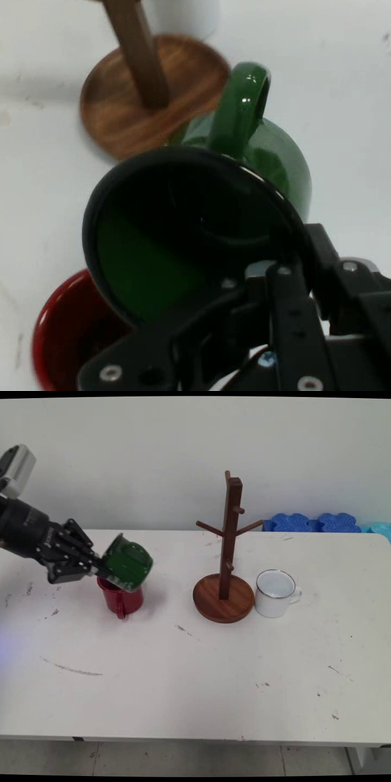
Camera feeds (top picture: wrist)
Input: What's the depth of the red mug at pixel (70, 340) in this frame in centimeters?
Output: Approximately 37.2 centimetres.
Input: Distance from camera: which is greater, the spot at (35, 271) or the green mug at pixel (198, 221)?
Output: The spot at (35, 271).
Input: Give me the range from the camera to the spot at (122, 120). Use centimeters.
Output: Approximately 48.6 centimetres.
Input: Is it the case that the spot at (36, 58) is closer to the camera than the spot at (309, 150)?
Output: No.
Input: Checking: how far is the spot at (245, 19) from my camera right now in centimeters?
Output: Approximately 52.1 centimetres.
